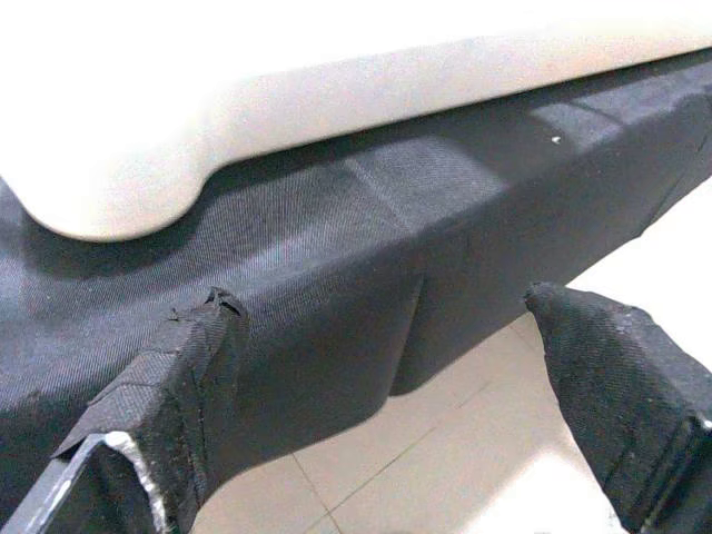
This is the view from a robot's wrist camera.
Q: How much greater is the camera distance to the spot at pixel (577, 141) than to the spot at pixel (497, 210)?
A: 3.6 centimeters.
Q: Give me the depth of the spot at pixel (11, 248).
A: 12.9 centimeters.
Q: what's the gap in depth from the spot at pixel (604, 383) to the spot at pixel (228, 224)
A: 7.8 centimeters.
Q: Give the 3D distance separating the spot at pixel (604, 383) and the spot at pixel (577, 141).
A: 19.0 centimeters.
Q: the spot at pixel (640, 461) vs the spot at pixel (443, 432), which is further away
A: The spot at pixel (443, 432).
